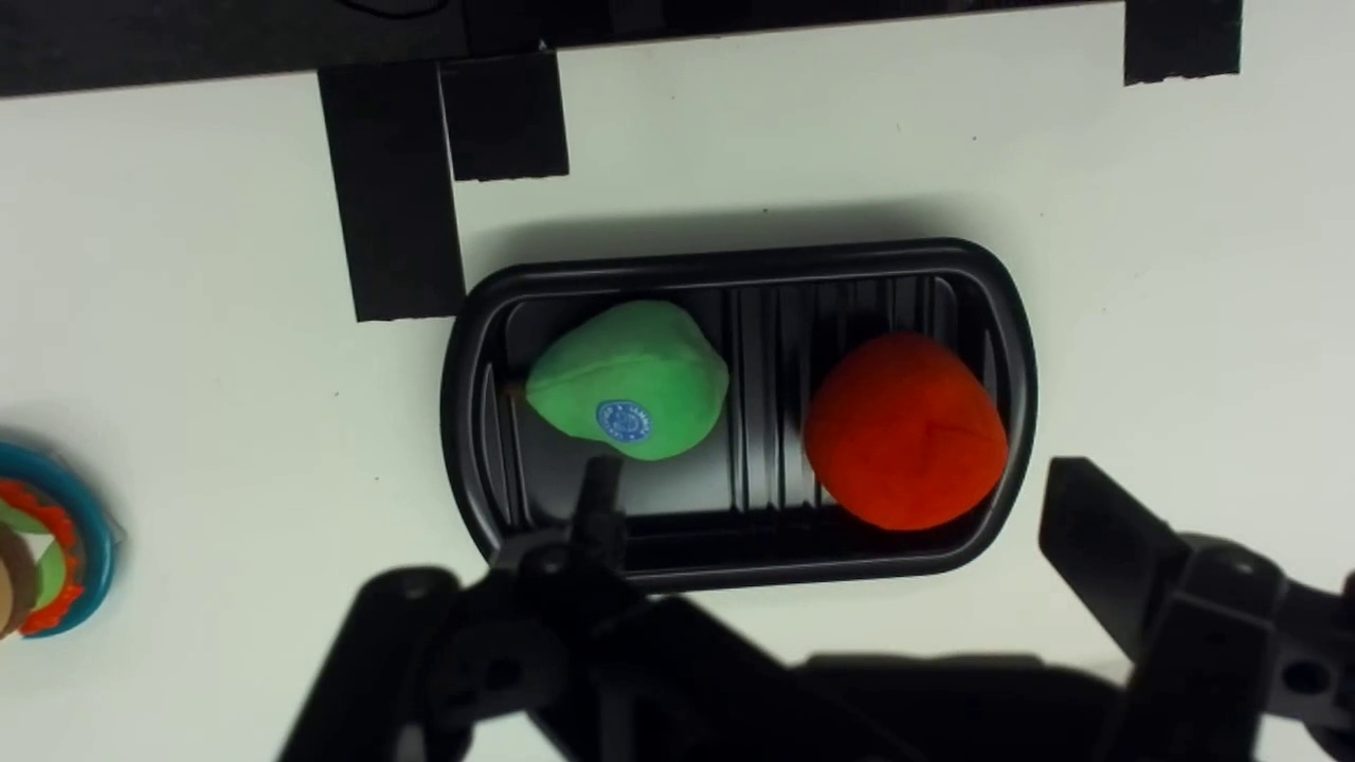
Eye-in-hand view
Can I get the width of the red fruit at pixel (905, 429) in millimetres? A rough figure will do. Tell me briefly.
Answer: About 76 millimetres, judging by the image.
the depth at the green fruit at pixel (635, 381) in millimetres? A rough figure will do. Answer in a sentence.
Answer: The green fruit at pixel (635, 381) sits about 292 millimetres away.
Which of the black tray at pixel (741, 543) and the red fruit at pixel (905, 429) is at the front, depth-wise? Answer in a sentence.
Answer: The red fruit is nearer the lens.
